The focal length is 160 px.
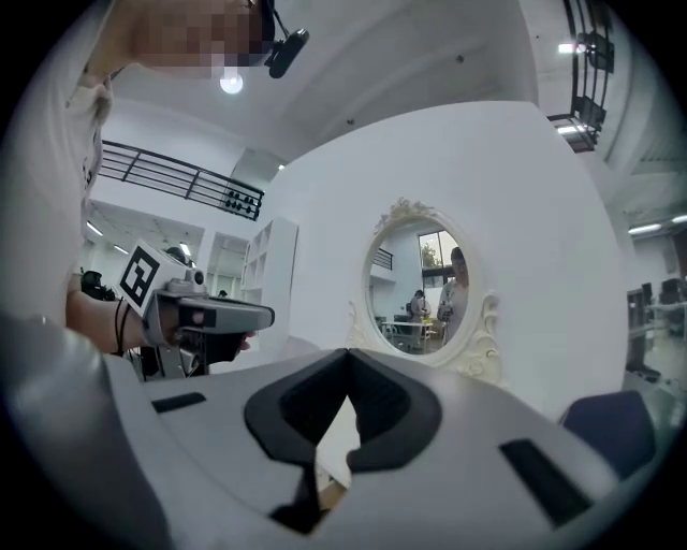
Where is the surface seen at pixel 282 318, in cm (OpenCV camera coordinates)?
(-54.0, 39.9, 129.1)

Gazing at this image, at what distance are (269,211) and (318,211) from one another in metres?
1.462

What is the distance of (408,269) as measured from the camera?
2.148 feet

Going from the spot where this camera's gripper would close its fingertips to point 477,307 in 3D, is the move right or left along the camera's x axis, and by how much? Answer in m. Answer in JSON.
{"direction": "right", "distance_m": 0.412}

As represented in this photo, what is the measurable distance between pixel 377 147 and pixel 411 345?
114.9cm

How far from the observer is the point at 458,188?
0.512m

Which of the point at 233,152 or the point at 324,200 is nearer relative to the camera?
the point at 324,200

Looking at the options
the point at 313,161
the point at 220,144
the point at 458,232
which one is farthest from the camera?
the point at 220,144

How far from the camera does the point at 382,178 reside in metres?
0.822

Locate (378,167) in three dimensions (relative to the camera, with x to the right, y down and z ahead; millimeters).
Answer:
(187, -620, 860)

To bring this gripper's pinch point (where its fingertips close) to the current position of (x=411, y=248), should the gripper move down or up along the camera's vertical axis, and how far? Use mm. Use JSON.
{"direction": "up", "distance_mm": 148}

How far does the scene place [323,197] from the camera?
1233 millimetres

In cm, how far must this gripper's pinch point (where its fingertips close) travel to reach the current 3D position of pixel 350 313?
70.0

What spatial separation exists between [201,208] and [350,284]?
3128 mm

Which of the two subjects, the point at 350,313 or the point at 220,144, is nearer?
the point at 350,313

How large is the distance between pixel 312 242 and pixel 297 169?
134.9 cm

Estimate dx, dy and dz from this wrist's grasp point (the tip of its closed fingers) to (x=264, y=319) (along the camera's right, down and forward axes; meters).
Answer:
(-0.089, 0.004, 0.068)

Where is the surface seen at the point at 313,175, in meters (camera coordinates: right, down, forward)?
(-0.329, -0.960, 1.474)

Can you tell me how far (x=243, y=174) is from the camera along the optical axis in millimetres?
2972

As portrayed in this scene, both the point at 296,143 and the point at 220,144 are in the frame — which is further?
the point at 296,143

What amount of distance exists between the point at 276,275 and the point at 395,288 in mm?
1008

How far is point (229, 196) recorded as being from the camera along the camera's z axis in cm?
276.3

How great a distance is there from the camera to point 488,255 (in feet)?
1.381

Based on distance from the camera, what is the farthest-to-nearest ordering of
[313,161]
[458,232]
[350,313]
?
[313,161]
[350,313]
[458,232]

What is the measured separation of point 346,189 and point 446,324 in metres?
0.982

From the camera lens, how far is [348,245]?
92.0 cm

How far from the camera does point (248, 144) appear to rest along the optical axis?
2733 millimetres
